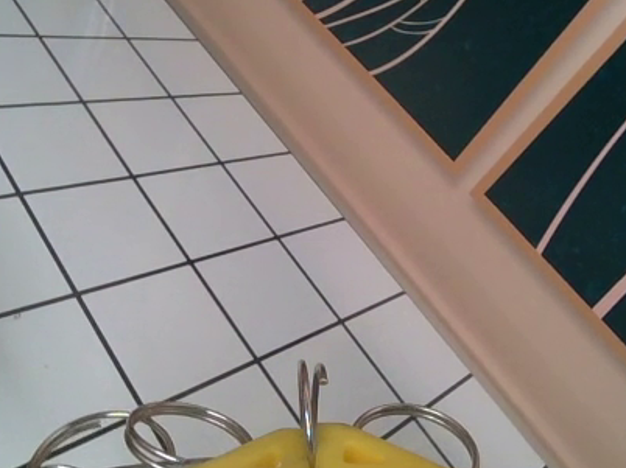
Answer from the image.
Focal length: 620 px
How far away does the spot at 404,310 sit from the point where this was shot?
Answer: Maybe 0.592 metres.
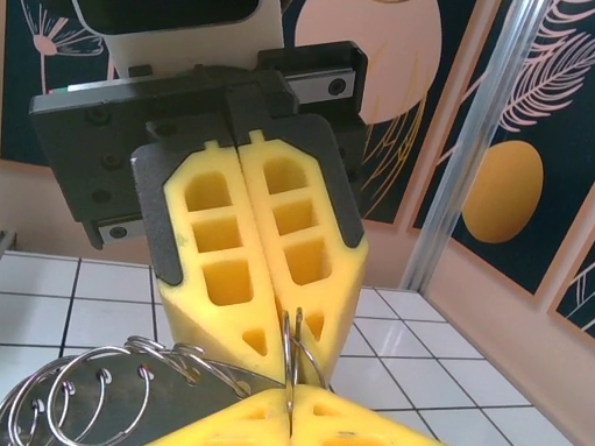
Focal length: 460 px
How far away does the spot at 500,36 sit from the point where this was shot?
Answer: Maybe 0.803 metres.
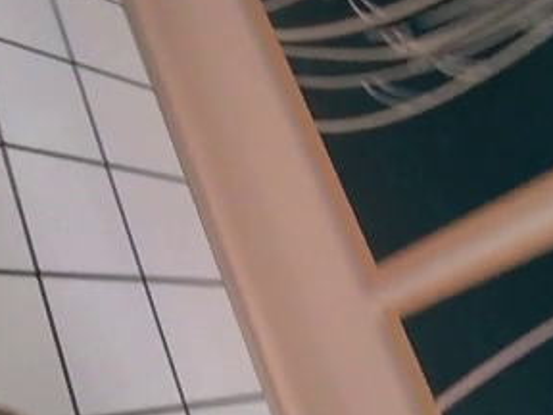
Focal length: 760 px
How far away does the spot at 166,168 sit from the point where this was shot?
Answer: Maybe 0.657 metres.
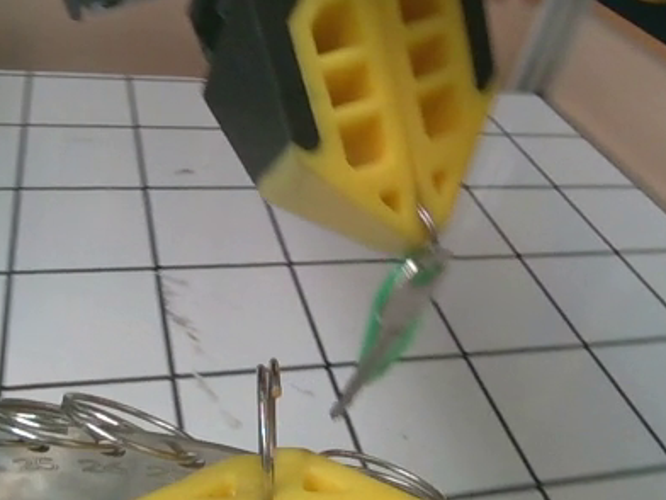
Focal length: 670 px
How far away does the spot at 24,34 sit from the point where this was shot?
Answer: Maybe 0.682 metres.
